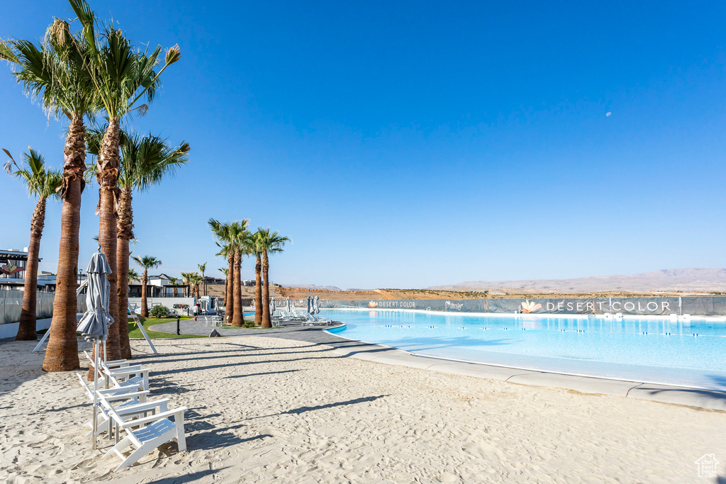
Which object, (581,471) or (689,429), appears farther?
(689,429)

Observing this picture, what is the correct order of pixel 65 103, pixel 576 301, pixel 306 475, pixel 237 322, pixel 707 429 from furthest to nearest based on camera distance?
pixel 576 301
pixel 237 322
pixel 65 103
pixel 707 429
pixel 306 475

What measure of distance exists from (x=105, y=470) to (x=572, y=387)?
9.07 m

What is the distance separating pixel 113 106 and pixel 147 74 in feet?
4.67

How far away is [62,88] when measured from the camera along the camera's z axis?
401 inches

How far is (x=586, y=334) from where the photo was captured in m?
23.1

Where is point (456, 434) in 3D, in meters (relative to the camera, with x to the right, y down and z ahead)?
(1.44, 2.95, 5.73)

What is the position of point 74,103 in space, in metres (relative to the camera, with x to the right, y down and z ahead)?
(-8.00, -3.84, 10.39)

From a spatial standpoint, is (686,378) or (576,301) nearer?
(686,378)

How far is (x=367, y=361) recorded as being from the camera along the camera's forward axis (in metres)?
12.8

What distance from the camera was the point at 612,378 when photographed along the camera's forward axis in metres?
9.92

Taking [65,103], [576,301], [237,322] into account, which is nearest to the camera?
[65,103]

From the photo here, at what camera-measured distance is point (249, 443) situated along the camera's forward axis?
520 cm

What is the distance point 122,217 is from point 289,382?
8337 mm

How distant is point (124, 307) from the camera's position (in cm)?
1198

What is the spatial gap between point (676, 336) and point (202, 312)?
130 ft

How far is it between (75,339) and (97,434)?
21.2ft

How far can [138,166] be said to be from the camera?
13078 millimetres

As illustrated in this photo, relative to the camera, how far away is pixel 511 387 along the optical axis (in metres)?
8.93

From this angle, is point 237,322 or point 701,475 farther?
point 237,322

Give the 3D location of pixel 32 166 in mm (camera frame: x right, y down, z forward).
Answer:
(-14766, -3394, 16750)

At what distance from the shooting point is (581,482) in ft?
13.8

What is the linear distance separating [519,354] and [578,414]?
9.34 metres
